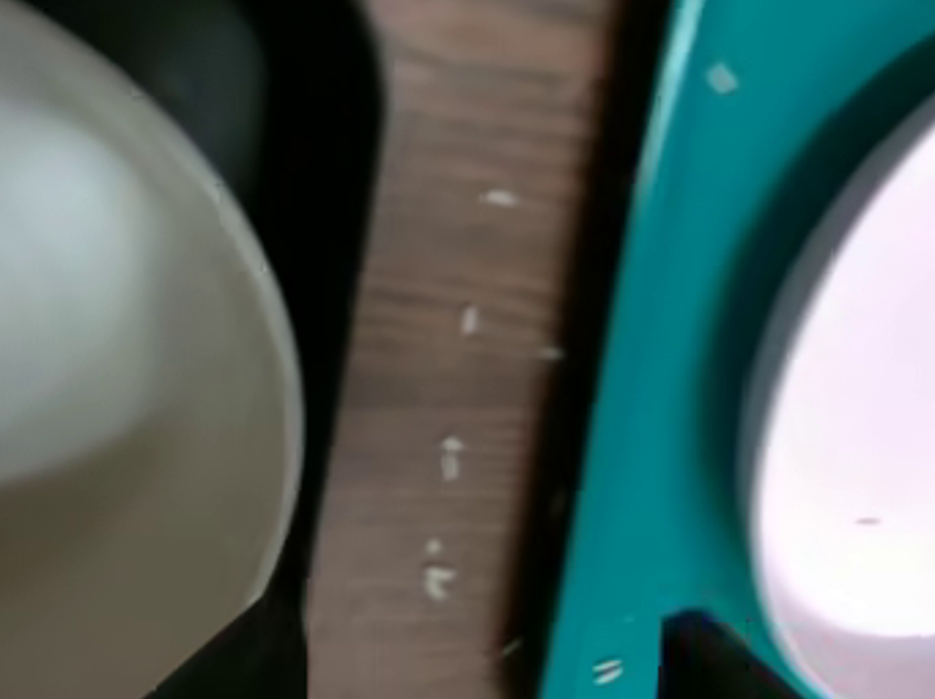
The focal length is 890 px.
**Please say distance from gripper finger tip until the white bowl at 23,445. (in inches) No need to be exact.**
About 4 inches.

